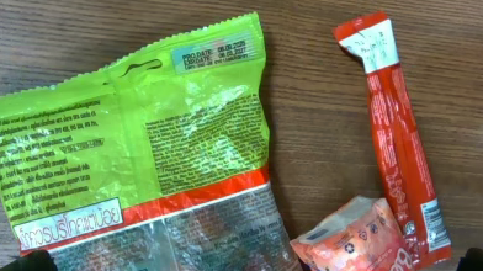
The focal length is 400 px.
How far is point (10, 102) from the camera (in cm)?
18.2
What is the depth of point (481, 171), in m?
0.25
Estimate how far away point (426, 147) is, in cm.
24.3
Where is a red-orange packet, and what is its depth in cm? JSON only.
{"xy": [364, 35], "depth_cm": 22.1}
